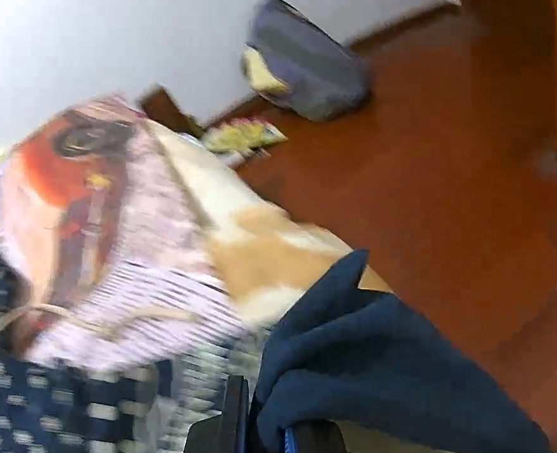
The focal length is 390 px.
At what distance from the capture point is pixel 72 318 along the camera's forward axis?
28.4 centimetres

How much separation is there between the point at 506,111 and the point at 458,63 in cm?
36.1

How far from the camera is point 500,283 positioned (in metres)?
0.70

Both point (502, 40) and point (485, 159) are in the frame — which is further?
point (502, 40)

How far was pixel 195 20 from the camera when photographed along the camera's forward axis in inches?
48.31

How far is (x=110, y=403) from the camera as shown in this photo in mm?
176

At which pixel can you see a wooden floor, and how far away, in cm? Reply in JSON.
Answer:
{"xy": [489, 177], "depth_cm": 89.3}

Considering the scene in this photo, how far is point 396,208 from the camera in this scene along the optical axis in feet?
3.09

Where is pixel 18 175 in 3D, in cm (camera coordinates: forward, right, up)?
(51.6, -40.4, 9.8)

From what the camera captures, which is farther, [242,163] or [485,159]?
[242,163]

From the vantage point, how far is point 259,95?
1.48 metres

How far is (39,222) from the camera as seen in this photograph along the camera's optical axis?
1.512ft

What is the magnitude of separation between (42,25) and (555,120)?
1.61m

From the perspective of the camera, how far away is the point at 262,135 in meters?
1.32

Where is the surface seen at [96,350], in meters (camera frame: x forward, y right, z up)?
(0.241, -0.127, -0.083)

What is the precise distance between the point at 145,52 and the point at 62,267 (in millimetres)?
1069

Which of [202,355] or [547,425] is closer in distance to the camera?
[202,355]

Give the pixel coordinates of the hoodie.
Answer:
(369, 355)

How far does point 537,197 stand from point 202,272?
873 millimetres
